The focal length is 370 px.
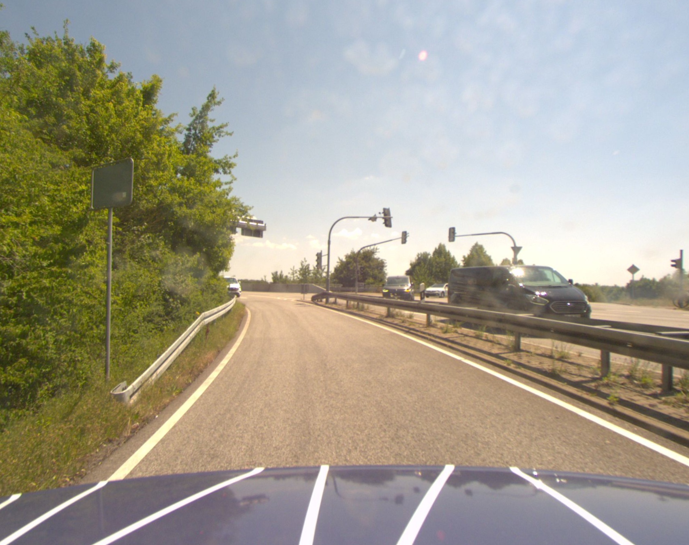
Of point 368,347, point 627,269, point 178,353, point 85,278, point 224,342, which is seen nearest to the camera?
point 85,278

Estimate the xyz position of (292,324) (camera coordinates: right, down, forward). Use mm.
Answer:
(-2015, 1969, 13900)

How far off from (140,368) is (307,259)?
1852 inches

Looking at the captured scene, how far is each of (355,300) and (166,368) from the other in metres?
11.8

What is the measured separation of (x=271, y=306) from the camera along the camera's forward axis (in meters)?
23.7

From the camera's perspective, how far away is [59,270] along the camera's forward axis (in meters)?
4.70

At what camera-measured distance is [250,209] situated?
16.5 m

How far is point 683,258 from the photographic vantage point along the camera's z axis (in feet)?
72.8

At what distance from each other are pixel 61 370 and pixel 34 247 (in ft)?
7.22

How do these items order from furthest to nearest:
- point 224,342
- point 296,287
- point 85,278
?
point 296,287
point 224,342
point 85,278

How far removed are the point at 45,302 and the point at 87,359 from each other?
3.69 metres

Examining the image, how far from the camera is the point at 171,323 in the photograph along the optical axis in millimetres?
10803

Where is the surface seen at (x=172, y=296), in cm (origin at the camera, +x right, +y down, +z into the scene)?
(-495, 69, 1030)

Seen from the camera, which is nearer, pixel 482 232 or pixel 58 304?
pixel 58 304

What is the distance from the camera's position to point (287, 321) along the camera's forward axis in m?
14.8

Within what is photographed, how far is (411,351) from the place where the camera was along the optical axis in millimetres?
8291

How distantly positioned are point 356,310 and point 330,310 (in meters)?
1.45

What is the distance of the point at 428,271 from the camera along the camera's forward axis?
5482 centimetres

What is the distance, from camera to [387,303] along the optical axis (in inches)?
523

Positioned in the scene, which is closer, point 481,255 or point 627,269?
point 627,269

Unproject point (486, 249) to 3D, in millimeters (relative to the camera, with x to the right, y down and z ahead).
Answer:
(20874, -3343, 56019)

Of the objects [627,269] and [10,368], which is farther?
[627,269]

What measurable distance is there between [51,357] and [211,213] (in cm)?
1115
